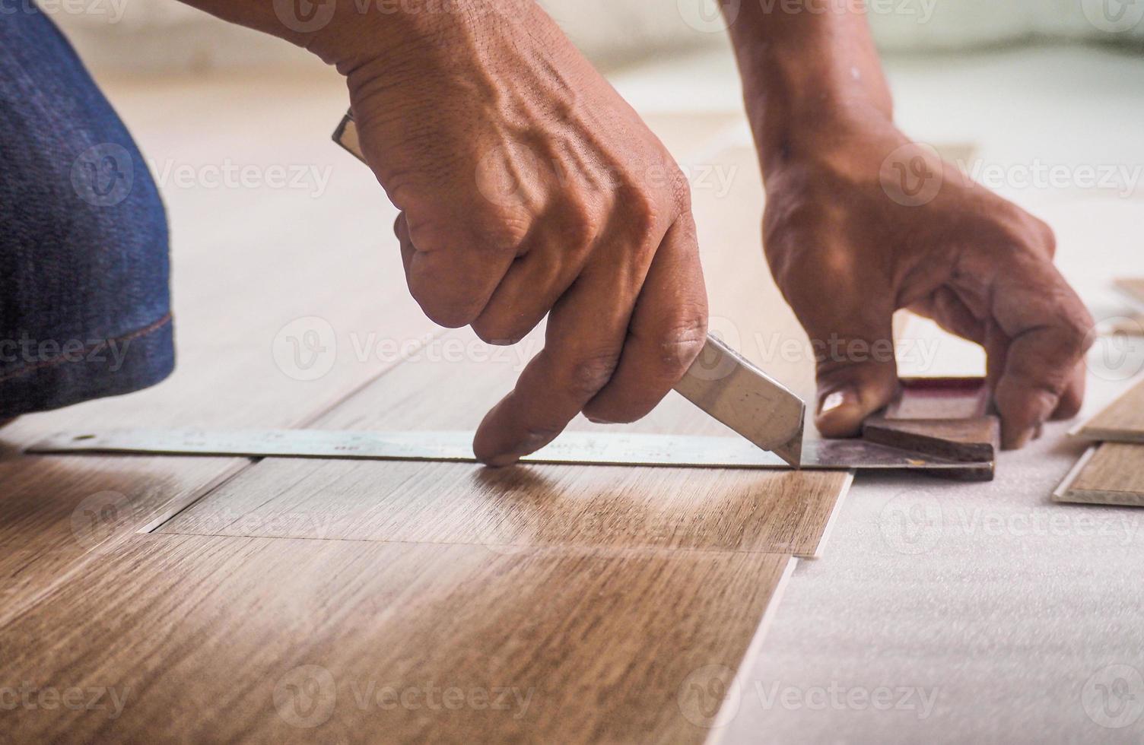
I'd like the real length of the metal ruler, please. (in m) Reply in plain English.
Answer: The overall length of the metal ruler works out to 0.310 meters.
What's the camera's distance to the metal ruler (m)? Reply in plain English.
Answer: The camera sees the metal ruler at a depth of 0.570 meters.
